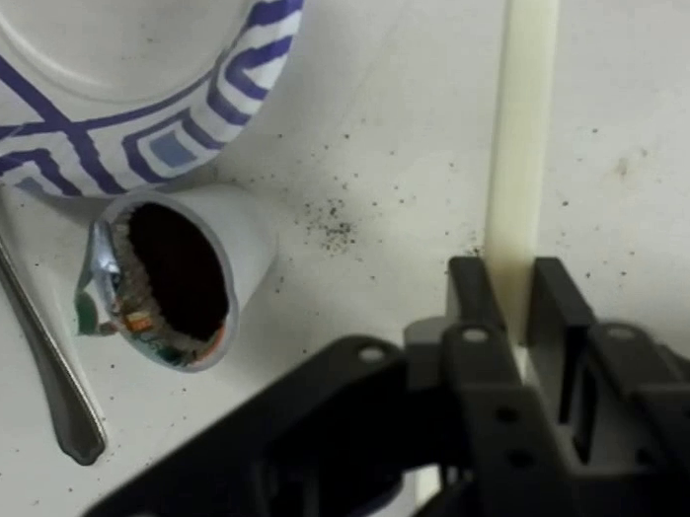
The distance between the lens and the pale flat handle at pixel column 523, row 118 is 15.5 centimeters.
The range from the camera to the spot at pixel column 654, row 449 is 9.4 centimeters.
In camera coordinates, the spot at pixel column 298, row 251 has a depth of 24.4 centimeters.
